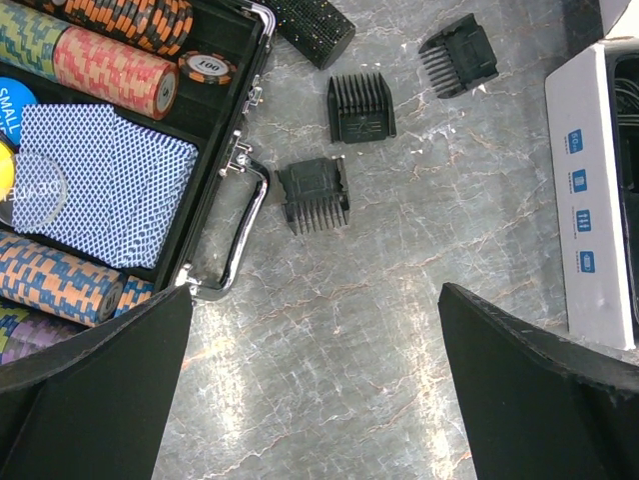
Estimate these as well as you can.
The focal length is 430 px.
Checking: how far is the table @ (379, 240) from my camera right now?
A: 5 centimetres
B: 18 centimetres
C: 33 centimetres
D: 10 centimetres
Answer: C
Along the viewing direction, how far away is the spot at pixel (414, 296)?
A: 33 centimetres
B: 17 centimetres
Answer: A
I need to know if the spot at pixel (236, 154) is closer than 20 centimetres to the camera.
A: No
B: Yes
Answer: A
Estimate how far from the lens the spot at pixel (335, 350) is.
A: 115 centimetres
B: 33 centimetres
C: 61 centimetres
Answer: B
